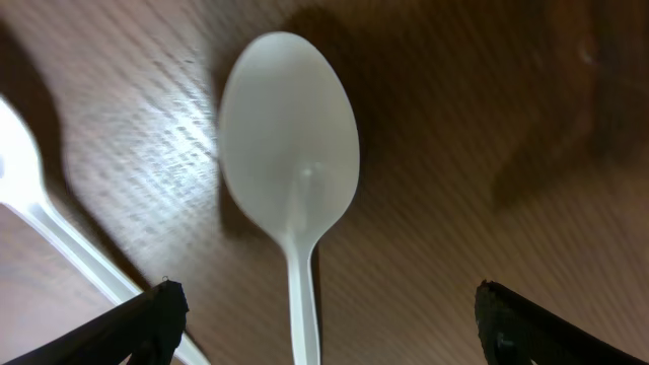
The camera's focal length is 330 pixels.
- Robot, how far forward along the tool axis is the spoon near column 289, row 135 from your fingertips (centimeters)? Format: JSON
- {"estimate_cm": 1.9}
